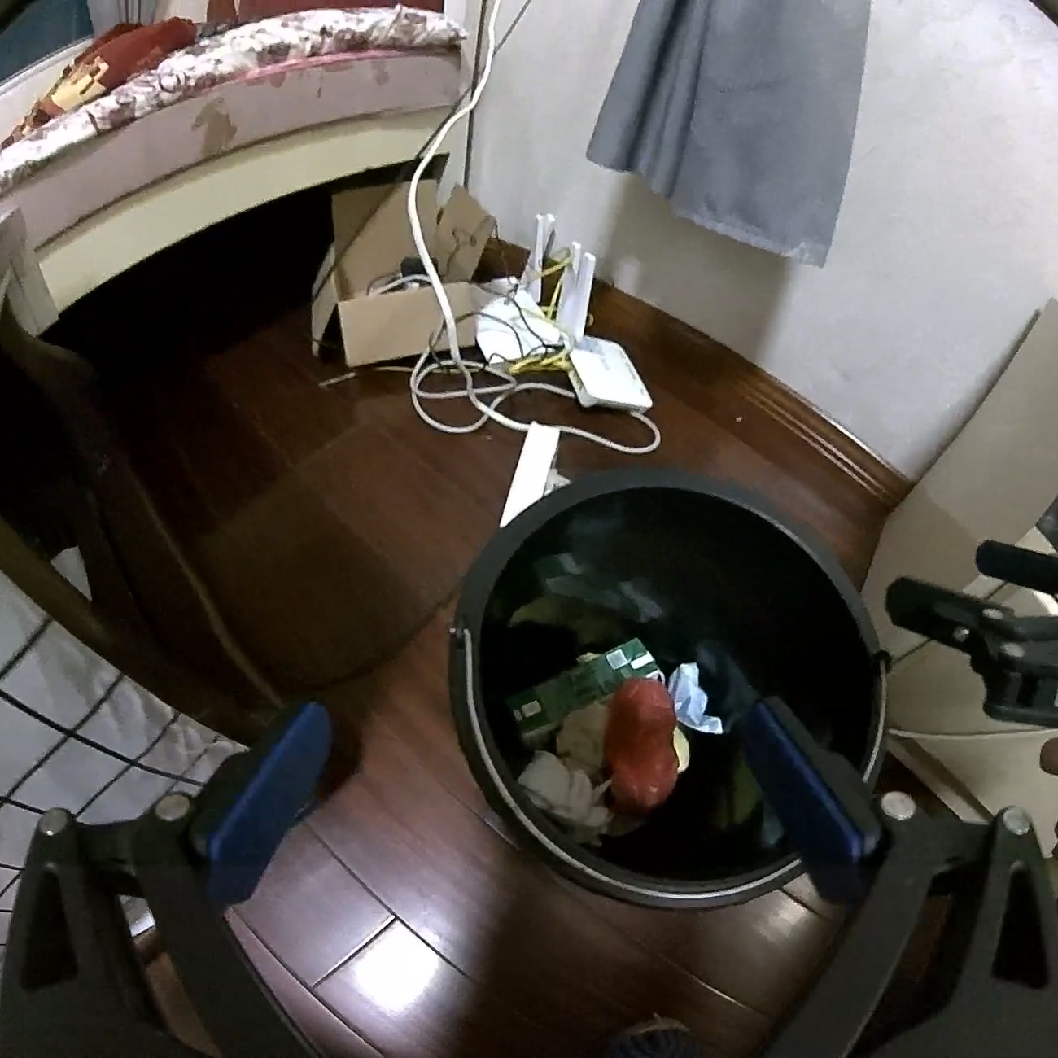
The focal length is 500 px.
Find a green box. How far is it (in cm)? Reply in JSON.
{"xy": [579, 686], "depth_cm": 40.3}
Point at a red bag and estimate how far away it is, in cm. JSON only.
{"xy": [640, 744], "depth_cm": 34.3}
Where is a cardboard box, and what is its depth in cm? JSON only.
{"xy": [391, 316], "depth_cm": 62.6}
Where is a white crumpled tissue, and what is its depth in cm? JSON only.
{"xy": [562, 776], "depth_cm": 34.5}
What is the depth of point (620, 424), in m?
0.659
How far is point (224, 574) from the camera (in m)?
0.479
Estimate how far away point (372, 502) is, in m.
0.553
